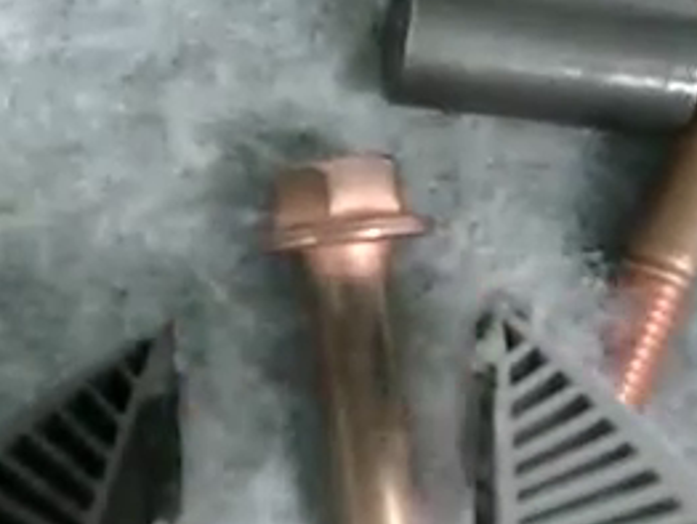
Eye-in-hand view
Q1. Estimate the camera's range to the point at (89,107). A rough figure will do.
A1. It's about 14 centimetres away.

Q2. What's the range from the camera to the bolt seen at (363,485)? A rough figure will do.
A2. Depth: 13 centimetres.

Q3. Are the camera and the point at (363,469) separated by more than 26 centimetres?
A3. No

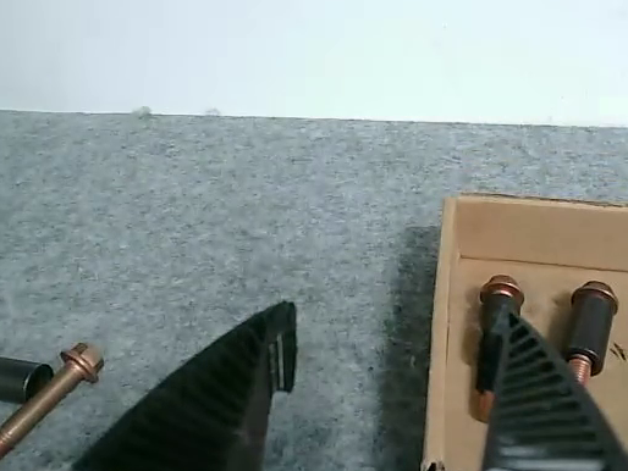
Q4. Estimate the camera's range to the point at (369,408). A rough figure will do.
A4. It's about 23 centimetres away.

Q5. What's the range from the camera to the bolt seen at (26,415)? A rough figure will do.
A5. Depth: 24 centimetres.

Q6. Are the camera and the point at (422,395) separated by more than 50 centimetres?
A6. No

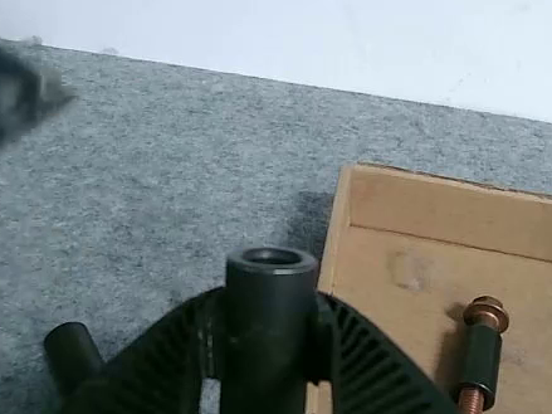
Q7. Estimate the camera's range to the point at (55,325). A rough figure will do.
A7. It's about 25 centimetres away.

Q8. What's the range from the camera to the cardboard box seen at (470,214)? A rough figure will do.
A8. Depth: 30 centimetres.

Q9. Are the camera and the upright dark sleeve seen at (272,379) separated by more than 30 centimetres?
A9. No

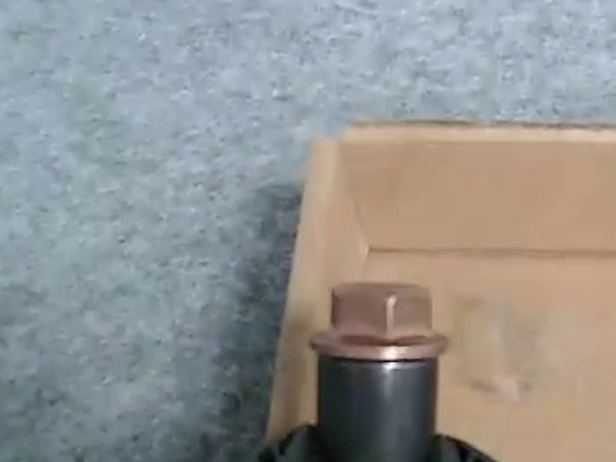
Q10. Estimate the camera's range to the dark sleeve seen at (371,406). A rough figure will do.
A10. It's about 10 centimetres away.

Q11. What's the range from the camera to the point at (308,209)? A rough figure will do.
A11. Depth: 17 centimetres.

Q12. Are the camera and the point at (298,196) separated by more than 30 centimetres?
A12. No

